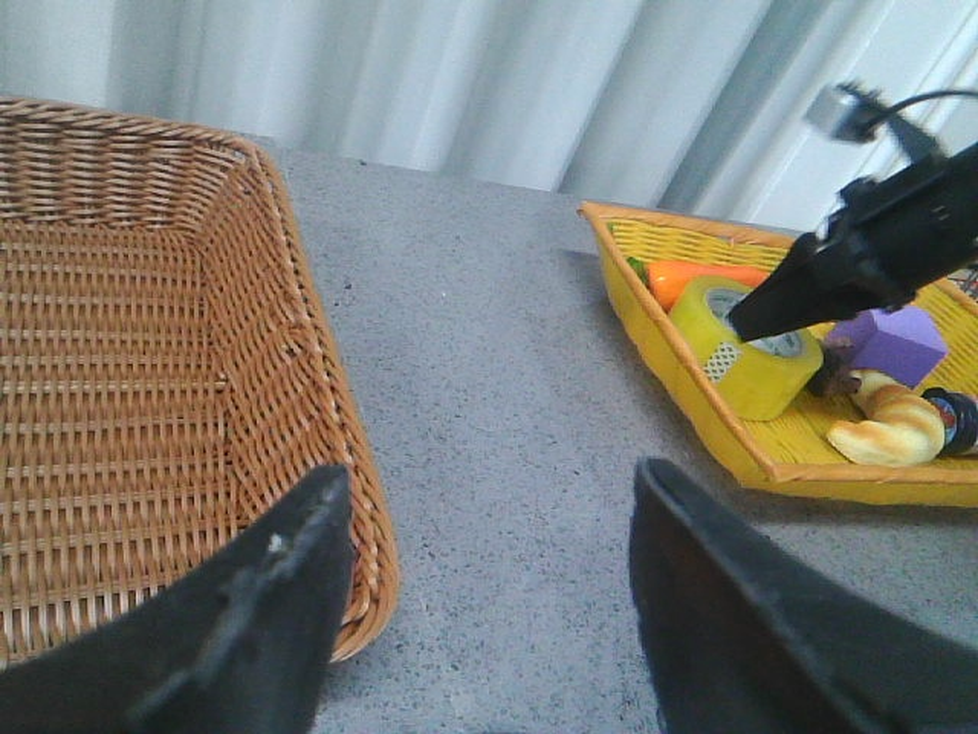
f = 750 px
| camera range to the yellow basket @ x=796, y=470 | 16 in |
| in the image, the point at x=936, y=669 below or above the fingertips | below |
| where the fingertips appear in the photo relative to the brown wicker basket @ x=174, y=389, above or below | below |
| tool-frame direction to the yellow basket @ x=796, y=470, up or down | down |
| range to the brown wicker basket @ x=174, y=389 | 14 in |
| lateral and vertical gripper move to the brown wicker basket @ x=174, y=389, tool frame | 6 in left / 3 in down |
